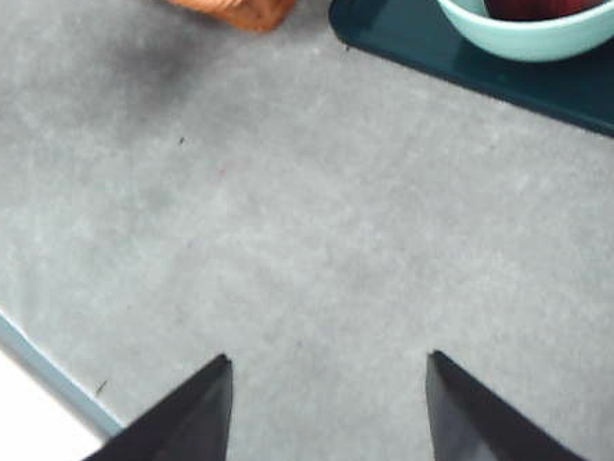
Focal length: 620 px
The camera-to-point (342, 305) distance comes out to 0.32m.
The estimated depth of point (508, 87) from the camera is 0.33m.
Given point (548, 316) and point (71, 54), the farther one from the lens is point (71, 54).
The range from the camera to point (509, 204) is 0.31m.
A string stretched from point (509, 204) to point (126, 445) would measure 0.26m.
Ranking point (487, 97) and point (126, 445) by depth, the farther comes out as point (487, 97).
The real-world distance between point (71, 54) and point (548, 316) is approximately 0.40m.
